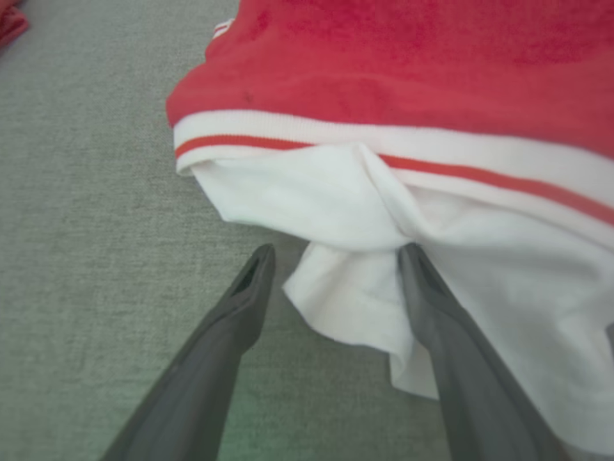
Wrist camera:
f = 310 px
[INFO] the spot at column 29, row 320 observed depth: 107 mm
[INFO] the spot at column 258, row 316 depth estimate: 85 mm
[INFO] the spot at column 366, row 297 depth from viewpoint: 99 mm
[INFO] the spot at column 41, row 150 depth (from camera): 139 mm
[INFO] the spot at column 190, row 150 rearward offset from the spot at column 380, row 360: 25 mm
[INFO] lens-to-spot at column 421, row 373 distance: 86 mm
